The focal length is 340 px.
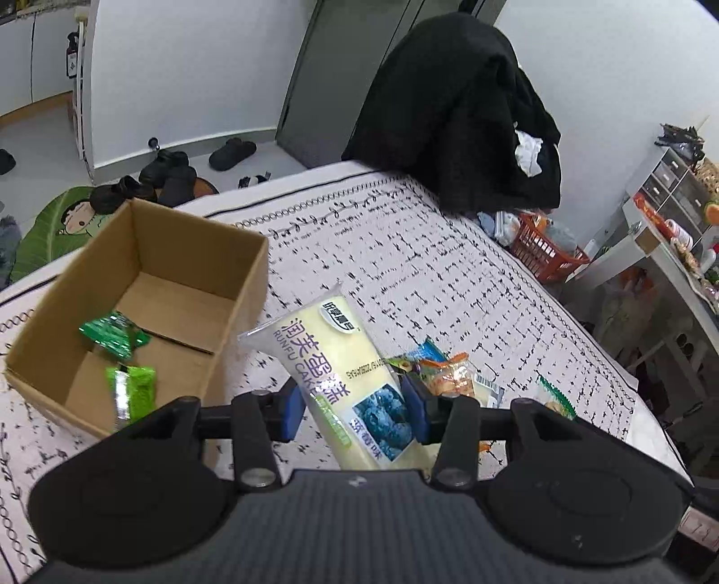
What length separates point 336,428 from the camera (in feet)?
0.41

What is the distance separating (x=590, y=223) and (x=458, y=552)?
0.99 metres

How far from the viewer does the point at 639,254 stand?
0.40 metres

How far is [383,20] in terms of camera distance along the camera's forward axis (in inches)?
34.64

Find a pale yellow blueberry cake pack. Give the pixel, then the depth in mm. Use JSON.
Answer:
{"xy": [333, 360], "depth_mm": 135}

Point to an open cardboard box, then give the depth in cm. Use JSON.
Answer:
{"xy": [180, 252], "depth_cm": 28.2}

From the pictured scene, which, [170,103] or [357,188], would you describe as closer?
[357,188]

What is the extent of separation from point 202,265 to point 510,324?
15.50 inches

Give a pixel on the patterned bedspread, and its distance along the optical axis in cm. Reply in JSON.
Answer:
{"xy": [405, 270], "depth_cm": 43.4}

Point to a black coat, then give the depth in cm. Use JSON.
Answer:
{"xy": [454, 112], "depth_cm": 46.7}

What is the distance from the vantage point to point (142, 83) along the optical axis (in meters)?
0.79

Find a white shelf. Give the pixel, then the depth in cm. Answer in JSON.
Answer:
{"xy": [617, 257], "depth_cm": 45.3}

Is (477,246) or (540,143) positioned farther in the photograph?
(540,143)

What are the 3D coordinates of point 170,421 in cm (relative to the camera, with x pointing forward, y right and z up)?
(8.1, -5.3, -3.5)

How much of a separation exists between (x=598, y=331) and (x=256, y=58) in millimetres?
1522

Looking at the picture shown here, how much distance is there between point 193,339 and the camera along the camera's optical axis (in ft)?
0.92

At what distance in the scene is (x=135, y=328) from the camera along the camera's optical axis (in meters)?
0.25

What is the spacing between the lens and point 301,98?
50.19 inches

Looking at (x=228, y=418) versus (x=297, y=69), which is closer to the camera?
(x=228, y=418)

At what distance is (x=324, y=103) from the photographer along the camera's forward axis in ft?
3.96

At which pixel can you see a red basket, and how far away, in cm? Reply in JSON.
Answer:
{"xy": [548, 247], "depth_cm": 52.2}

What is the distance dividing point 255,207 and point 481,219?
40.9cm

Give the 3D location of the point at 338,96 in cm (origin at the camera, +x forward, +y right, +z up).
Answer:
(115.2, -7.0, 80.5)
